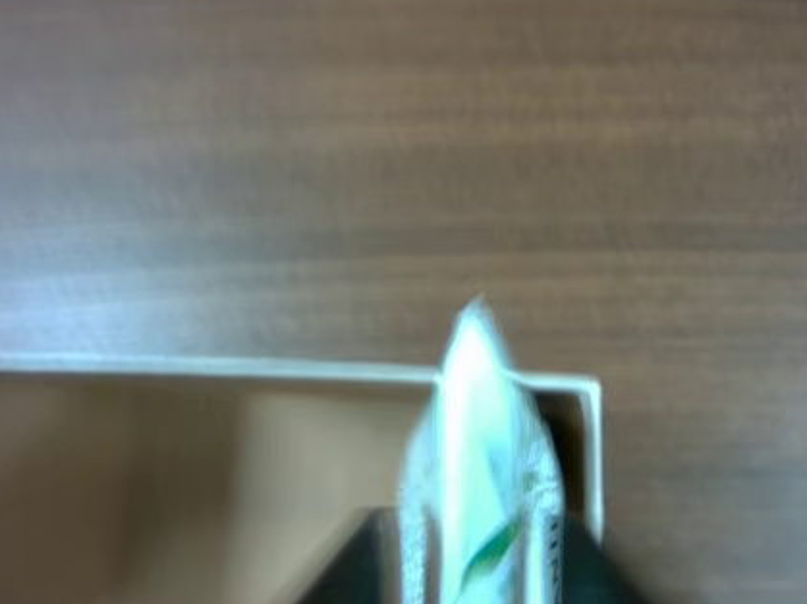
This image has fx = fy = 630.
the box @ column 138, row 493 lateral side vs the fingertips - Left
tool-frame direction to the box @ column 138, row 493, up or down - Down
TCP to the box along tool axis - 13.5 cm
